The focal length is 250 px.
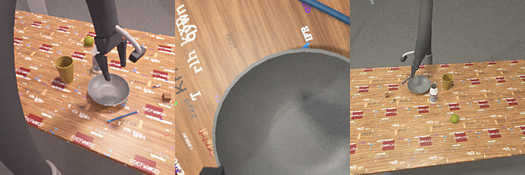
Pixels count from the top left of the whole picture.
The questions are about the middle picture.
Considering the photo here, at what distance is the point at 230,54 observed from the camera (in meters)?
0.252

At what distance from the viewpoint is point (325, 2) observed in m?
0.229

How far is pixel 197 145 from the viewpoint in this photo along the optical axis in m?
0.274

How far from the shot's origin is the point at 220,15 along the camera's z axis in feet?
0.813

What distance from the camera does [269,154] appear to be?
10.06 inches

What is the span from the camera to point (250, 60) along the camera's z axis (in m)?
0.249

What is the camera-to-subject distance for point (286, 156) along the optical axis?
253 mm

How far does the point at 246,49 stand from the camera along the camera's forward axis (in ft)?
0.815
